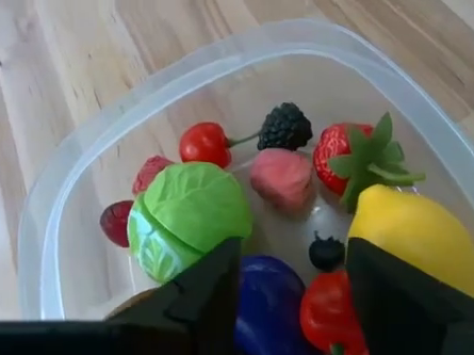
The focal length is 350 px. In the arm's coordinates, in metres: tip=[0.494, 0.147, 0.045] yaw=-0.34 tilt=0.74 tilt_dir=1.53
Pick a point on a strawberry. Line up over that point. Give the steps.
Strawberry: pixel (345, 158)
Spot straight below the gripper: (319, 271)
Offset right in the image ≈ 0.015 m
Offset up in the image ≈ 0.038 m
Image right, in the arm's axes = (cos(yaw), sin(yaw)) = (cos(-0.34), sin(-0.34)) = (0.943, -0.333)
Image up, in the arm's axes = (-sin(yaw), cos(yaw)) = (0.333, 0.943)
Move = offset right × image right + offset up × image up = 0.015 × (0.943, -0.333) + 0.038 × (0.333, 0.943) = (0.027, 0.031) m
New position = tip + move = (0.494, 0.147) + (0.027, 0.031) = (0.521, 0.178) m
Distance to move = √(0.027² + 0.031²) = 0.041 m
Lined up before the move (within 0.02 m)? 0.041 ≥ 0.02, so no
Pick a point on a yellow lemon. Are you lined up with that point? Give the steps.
Yellow lemon: pixel (415, 240)
Spot straight below the gripper: (319, 271)
Offset right in the image ≈ 0.035 m
Offset up in the image ≈ 0.005 m
Image right, in the arm's axes = (cos(yaw), sin(yaw)) = (cos(-0.34), sin(-0.34)) = (0.943, -0.333)
Image up, in the arm's axes = (-sin(yaw), cos(yaw)) = (0.333, 0.943)
Move = offset right × image right + offset up × image up = 0.035 × (0.943, -0.333) + 0.005 × (0.333, 0.943) = (0.035, -0.007) m
New position = tip + move = (0.494, 0.147) + (0.035, -0.007) = (0.529, 0.140) m
Distance to move = √(0.035² + (-0.007)²) = 0.036 m
Lined up (within 0.02 m)? 0.036 ≥ 0.02, so no
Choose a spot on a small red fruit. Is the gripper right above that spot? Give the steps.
Small red fruit: pixel (328, 309)
Spot straight below the gripper: (319, 271)
Offset right in the image ≈ 0.006 m
Offset up in the image ≈ -0.016 m
Image right, in the arm's axes = (cos(yaw), sin(yaw)) = (cos(-0.34), sin(-0.34)) = (0.943, -0.333)
Image up, in the arm's axes = (-sin(yaw), cos(yaw)) = (0.333, 0.943)
Move = offset right × image right + offset up × image up = 0.006 × (0.943, -0.333) + (-0.016) × (0.333, 0.943) = (0.000, -0.017) m
New position = tip + move = (0.494, 0.147) + (0.000, -0.017) = (0.494, 0.130) m
Distance to move = √(0.000² + (-0.017)²) = 0.017 m
Lined up (within 0.02 m)? 0.017 < 0.02, so yes
